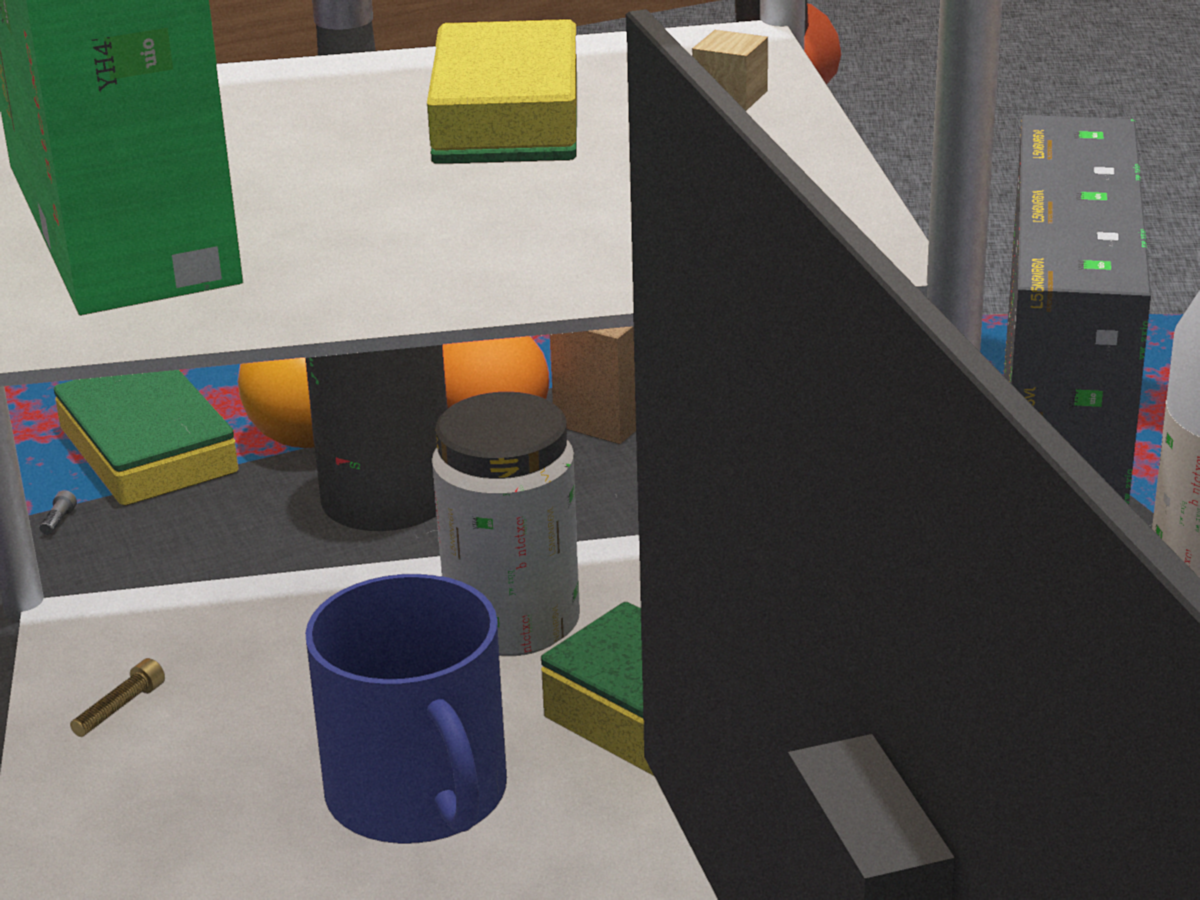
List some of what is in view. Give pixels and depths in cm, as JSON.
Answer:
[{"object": "sponge", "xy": [503, 93], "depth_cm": 93.5}, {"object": "cube", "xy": [736, 63], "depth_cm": 97.8}]

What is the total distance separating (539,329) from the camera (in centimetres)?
81.9

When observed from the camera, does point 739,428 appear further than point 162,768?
No

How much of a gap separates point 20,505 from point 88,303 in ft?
1.147

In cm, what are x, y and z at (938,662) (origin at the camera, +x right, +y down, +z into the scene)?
(8.7, 5.4, 57.2)

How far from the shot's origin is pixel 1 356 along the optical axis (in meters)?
0.807

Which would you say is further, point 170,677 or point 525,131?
point 170,677

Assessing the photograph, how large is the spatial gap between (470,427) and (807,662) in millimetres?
439

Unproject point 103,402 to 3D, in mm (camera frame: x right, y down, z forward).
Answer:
(-294, -28, 1326)

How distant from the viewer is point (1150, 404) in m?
1.347

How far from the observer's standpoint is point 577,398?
1.323m

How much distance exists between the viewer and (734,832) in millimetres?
791

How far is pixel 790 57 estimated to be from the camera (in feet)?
3.423

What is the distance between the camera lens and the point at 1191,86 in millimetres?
3727

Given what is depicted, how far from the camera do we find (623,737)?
3.432 feet

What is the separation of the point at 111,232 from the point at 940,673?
390 mm

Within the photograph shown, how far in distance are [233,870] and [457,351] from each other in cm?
39.8

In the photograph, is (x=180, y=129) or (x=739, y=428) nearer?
(x=739, y=428)
